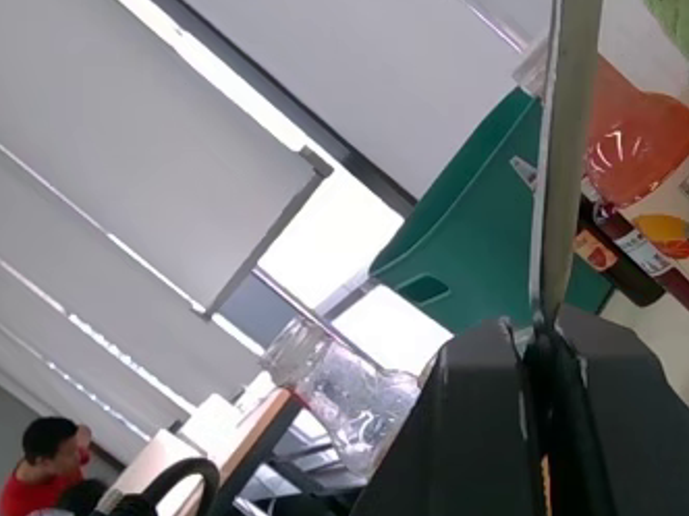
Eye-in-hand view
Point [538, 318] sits 9 cm from the camera.
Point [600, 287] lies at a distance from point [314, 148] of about 93 cm.
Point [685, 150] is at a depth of 39 cm.
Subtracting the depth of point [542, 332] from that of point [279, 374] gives 35 cm.
